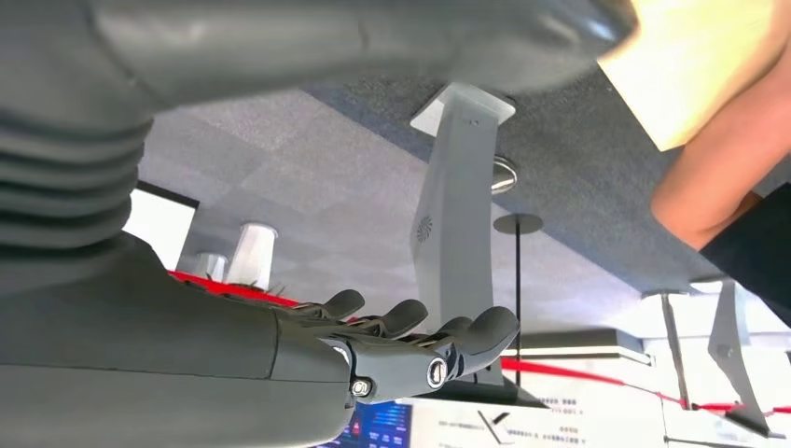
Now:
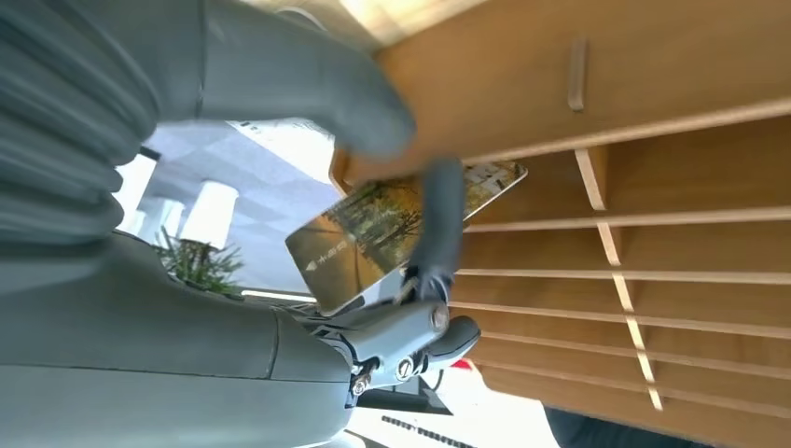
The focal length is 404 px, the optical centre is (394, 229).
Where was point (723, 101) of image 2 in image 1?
out of view
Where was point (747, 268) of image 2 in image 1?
out of view
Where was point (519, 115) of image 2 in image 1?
out of view
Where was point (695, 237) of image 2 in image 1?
out of view
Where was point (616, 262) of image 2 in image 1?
out of view
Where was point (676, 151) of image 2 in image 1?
out of view
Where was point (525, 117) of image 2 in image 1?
out of view
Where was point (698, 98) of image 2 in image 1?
out of view
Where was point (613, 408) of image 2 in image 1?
out of view
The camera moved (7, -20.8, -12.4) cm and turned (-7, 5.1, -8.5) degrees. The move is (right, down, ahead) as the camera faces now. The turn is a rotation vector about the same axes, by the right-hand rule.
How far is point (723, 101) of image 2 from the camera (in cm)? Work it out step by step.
Same point in image 1: out of view, so can't triangulate
Depth by eye ≈ 9.1 cm
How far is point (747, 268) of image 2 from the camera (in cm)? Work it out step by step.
Same point in image 1: out of view, so can't triangulate
Depth by eye ≈ 11.6 cm
